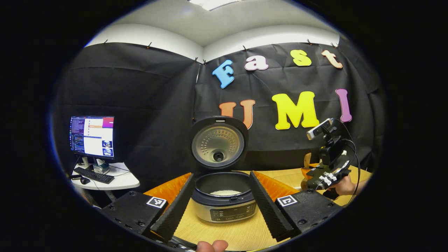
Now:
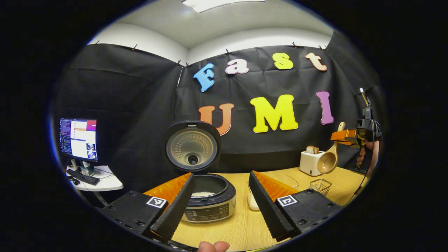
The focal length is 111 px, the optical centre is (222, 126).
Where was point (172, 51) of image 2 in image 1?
[187, 48]
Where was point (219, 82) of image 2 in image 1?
[239, 78]
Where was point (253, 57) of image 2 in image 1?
[271, 54]
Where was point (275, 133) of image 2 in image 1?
[297, 131]
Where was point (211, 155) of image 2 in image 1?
[237, 152]
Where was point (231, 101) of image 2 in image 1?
[252, 98]
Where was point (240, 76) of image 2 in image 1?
[260, 72]
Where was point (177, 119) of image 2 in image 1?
[198, 115]
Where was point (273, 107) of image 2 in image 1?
[295, 103]
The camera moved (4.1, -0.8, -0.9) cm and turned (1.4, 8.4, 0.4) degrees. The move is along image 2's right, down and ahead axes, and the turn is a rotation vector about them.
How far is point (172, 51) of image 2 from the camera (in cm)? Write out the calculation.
Match in image 1: (187, 48)
Lens distortion: too large to triangulate
Depth ≈ 126.1 cm
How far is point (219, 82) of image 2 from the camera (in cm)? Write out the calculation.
Match in image 1: (239, 78)
Lens distortion: too large to triangulate
Depth ≈ 92.3 cm
